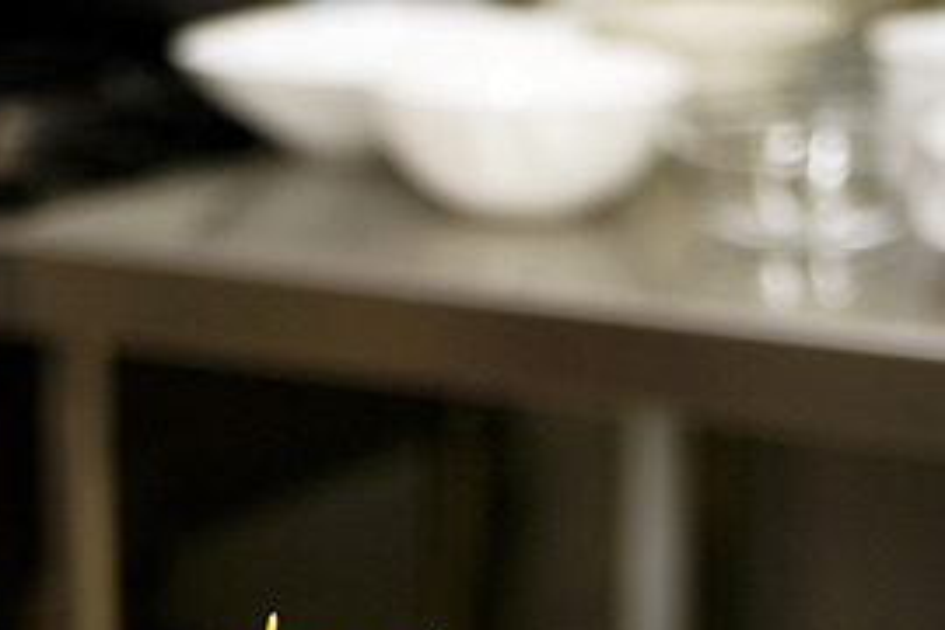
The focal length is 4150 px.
Work out how far the white ceramic bowl at (530, 124) is from the camera's viewpoint. Roughly 2.49 m.
What's the straight distance from the spot at (278, 250) over to the white ceramic bowl at (530, 124)? About 0.17 m apart.
is the camera less than 2 m away from the spot at (278, 250) No
